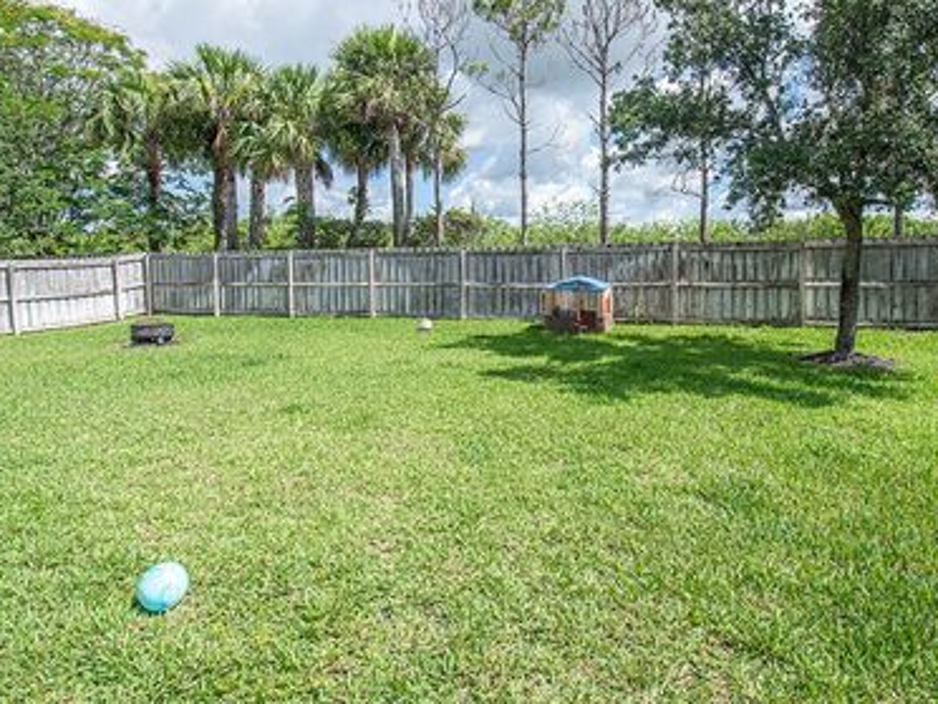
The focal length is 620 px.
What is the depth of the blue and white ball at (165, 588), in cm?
267.8
